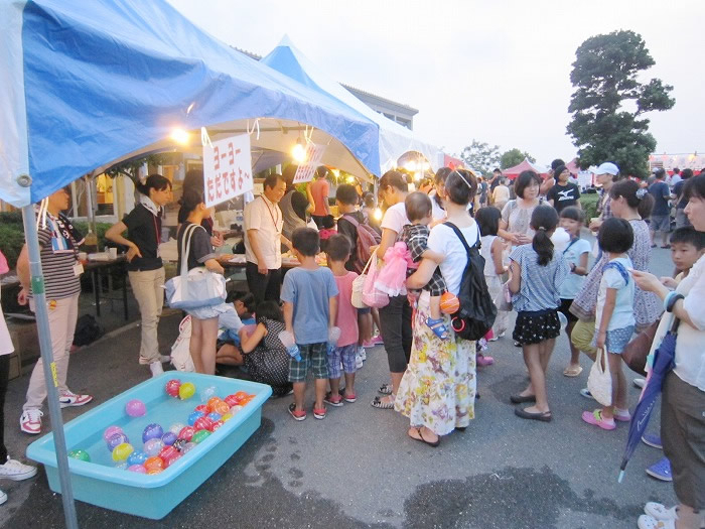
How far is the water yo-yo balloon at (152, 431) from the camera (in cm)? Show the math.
Endpoints: (141, 436), (163, 430)
True size ≈ 15.0 cm
Size in pixels = √((163 - 141)² + (436 - 430)²) = 23 px
Focal length ≈ 440 px
Depth = focal length × true size / size in pixels = 440 × 15.0 / 23 = 287.0 cm
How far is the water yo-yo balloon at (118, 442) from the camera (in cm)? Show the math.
Endpoints: (107, 445), (126, 437)
True size ≈ 13.4 cm
Size in pixels = √((126 - 107)² + (445 - 437)²) = 21 px
Depth = focal length × true size / size in pixels = 440 × 13.4 / 21 = 280.8 cm
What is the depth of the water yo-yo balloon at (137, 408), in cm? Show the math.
Endpoints: (125, 408), (146, 408)
True size ≈ 15.0 cm
Size in pixels = 146 - 125 = 21 px
Depth = focal length × true size / size in pixels = 440 × 15.0 / 21 = 314.3 cm
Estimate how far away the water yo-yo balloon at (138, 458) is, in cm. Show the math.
Endpoints: (127, 457), (147, 457)
True size ≈ 12.0 cm
Size in pixels = 147 - 127 = 20 px
Depth = focal length × true size / size in pixels = 440 × 12.0 / 20 = 264.0 cm
